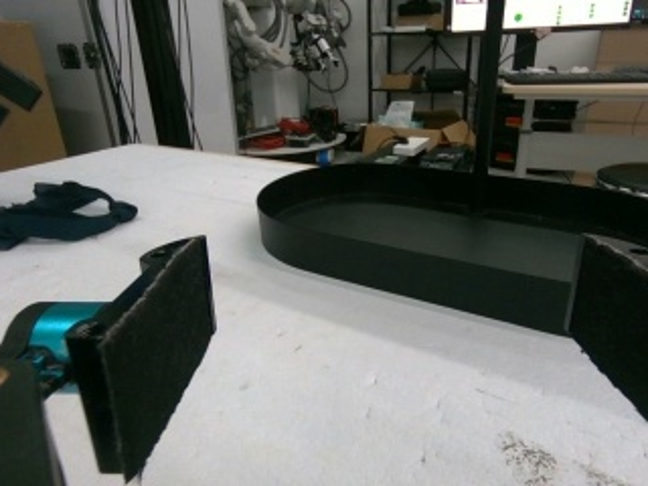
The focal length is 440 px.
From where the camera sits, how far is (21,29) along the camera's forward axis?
5.282 feet

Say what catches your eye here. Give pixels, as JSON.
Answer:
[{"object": "black oval tray", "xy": [482, 264]}]

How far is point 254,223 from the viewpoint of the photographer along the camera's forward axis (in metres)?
0.365

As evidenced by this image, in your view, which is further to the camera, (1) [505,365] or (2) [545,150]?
(2) [545,150]

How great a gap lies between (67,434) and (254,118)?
9.713ft

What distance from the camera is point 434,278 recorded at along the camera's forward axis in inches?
9.24

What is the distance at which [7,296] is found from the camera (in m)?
0.273

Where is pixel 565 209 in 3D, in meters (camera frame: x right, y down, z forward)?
(0.187, -0.026, 0.331)

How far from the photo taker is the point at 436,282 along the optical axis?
235 mm

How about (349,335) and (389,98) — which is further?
(389,98)

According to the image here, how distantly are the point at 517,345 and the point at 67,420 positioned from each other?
19.8 centimetres

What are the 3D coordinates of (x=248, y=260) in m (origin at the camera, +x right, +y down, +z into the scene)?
(-0.051, 0.012, 0.303)

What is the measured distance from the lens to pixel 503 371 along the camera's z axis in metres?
0.190

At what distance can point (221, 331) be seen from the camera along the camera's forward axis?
0.749 ft

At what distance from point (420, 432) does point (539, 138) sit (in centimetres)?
181.3

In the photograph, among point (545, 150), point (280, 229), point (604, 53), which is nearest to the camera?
point (280, 229)

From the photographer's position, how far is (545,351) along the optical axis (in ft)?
0.657

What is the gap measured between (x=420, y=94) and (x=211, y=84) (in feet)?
4.950
